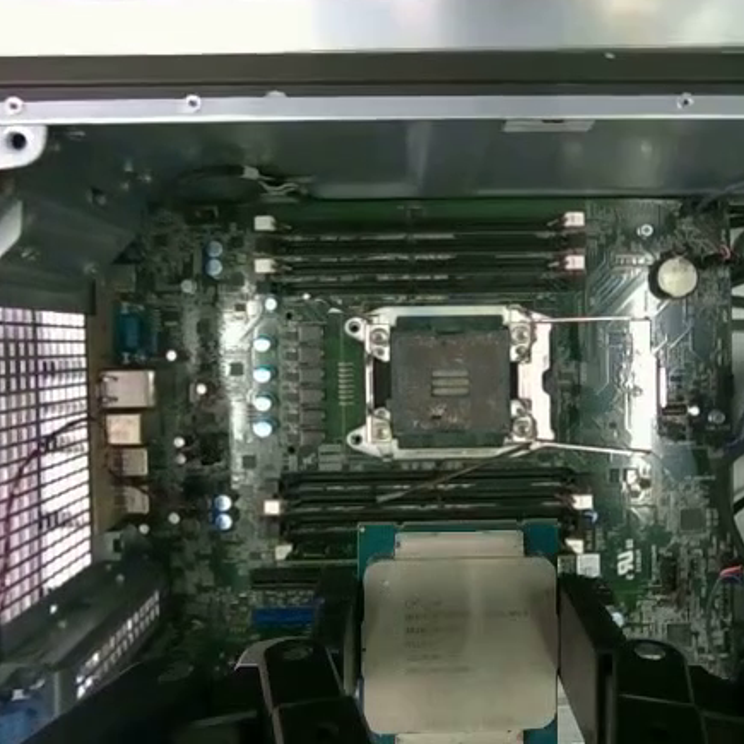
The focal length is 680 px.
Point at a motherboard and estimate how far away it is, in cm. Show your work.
Location: (358, 360)
Edge pixels: (142, 426), (727, 434)
Size in the image = sqrt((727 - 142)^2 + (434 - 426)^2) = 585 px
Physical size ≈ 28.8 cm
Depth = focal length * physical size / size in the image = 680 * 28.8 / 585 = 33.5 cm
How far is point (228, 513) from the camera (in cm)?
33.5
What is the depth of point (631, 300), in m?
0.342
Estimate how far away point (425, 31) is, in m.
0.359
